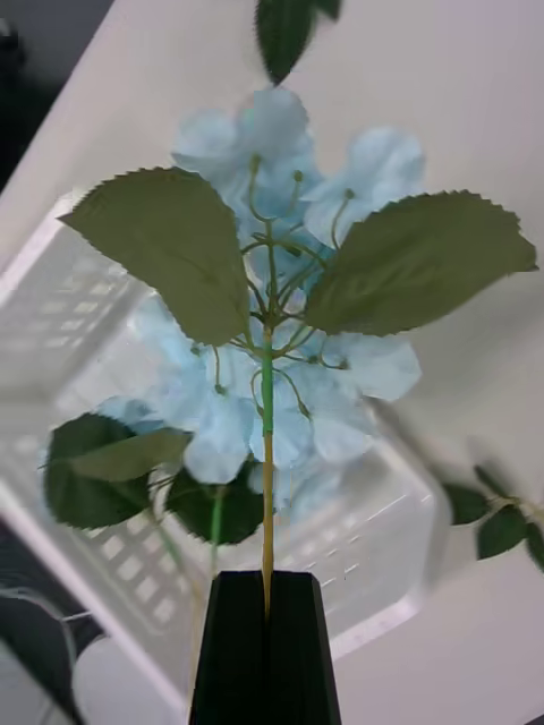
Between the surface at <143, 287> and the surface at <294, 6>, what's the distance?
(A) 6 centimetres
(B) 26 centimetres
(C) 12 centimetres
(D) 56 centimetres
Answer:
B
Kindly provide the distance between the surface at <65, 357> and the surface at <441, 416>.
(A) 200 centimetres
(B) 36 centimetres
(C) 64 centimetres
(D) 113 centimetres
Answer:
B
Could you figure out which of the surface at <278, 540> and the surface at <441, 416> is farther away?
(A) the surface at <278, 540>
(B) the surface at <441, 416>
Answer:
A
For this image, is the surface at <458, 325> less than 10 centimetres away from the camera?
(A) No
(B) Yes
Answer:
A
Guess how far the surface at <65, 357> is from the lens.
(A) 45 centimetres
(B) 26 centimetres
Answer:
A
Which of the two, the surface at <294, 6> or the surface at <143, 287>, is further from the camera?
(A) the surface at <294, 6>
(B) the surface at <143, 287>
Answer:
B
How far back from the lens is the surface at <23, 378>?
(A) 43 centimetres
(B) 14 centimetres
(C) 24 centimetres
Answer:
A
